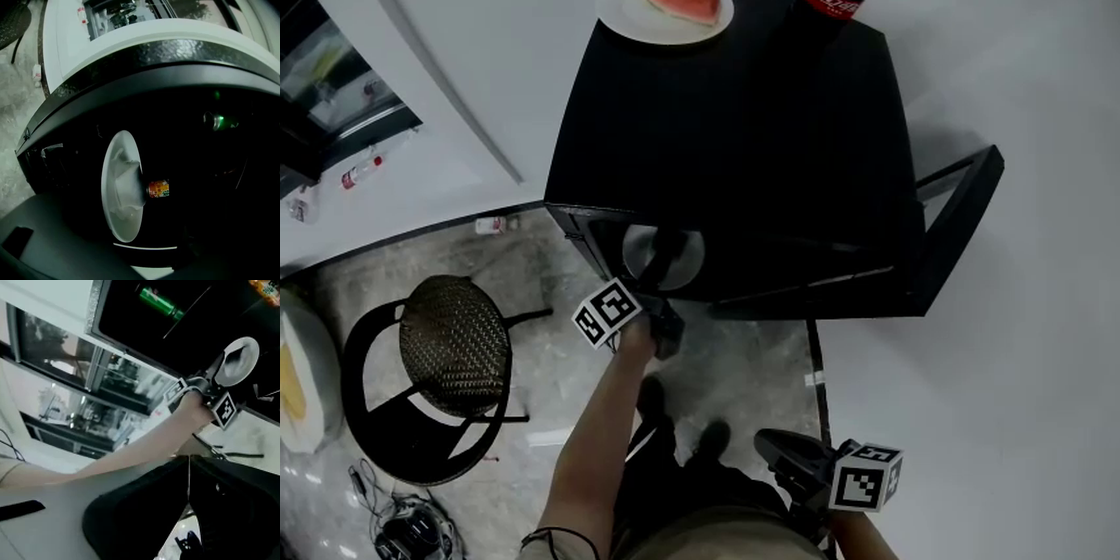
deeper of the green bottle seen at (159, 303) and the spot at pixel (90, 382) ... The spot at pixel (90, 382)
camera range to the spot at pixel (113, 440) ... 3.09 m
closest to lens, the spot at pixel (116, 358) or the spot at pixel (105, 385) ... The spot at pixel (116, 358)
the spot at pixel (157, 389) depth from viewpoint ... 1.63 m
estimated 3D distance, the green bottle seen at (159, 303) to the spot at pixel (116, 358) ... 1.04 m
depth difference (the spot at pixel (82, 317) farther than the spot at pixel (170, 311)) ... 0.32 m
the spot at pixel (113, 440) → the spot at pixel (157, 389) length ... 1.73 m
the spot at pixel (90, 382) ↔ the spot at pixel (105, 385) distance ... 0.18 m
